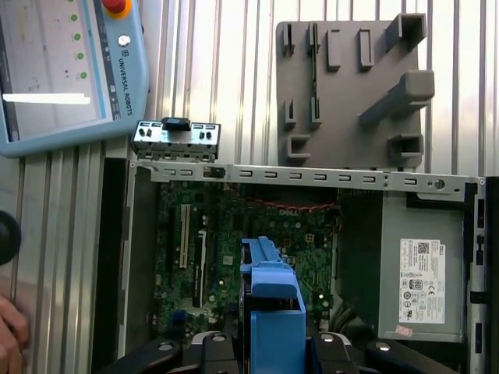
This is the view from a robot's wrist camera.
narrower than 0.017 metres, the white sticker @ (422, 299)? Format: JSON
Answer:
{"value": false}
Compare the grey box @ (380, 218) with the motherboard @ (205, 218): which one is closer to the camera? Format: JSON
Answer:
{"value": "grey box"}
Give the true size of the white sticker @ (422, 299) along its longest axis. (Unit: m) Format: JSON
Answer:
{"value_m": 0.076}
